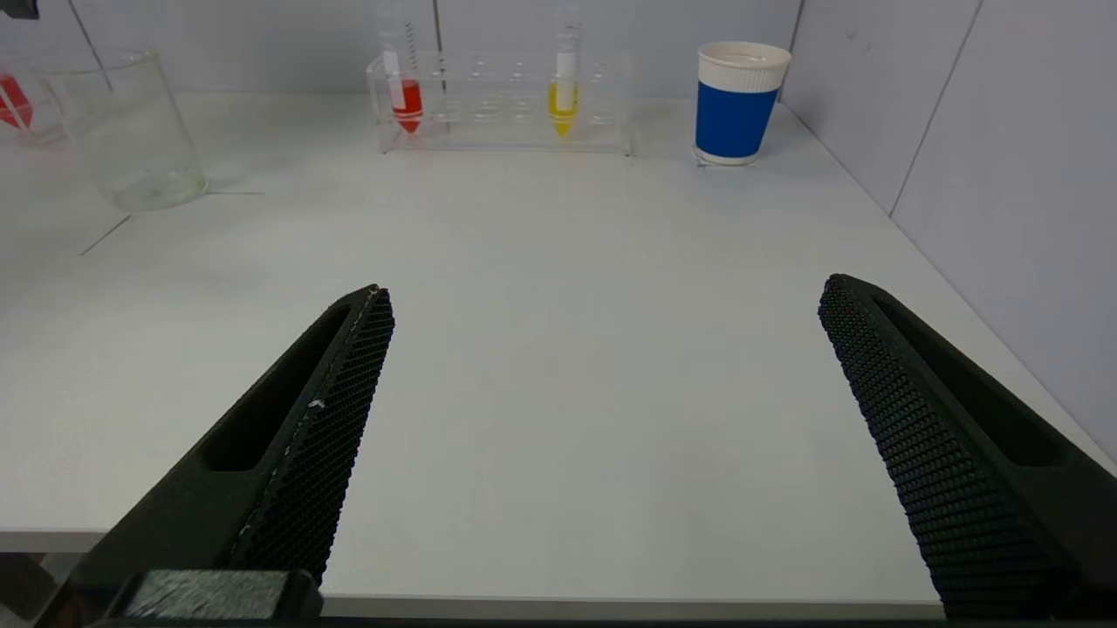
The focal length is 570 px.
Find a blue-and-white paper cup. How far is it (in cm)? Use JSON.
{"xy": [743, 68], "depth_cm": 45.6}
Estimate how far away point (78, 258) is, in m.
0.39
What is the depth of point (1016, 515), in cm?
7.0
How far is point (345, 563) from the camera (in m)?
0.22
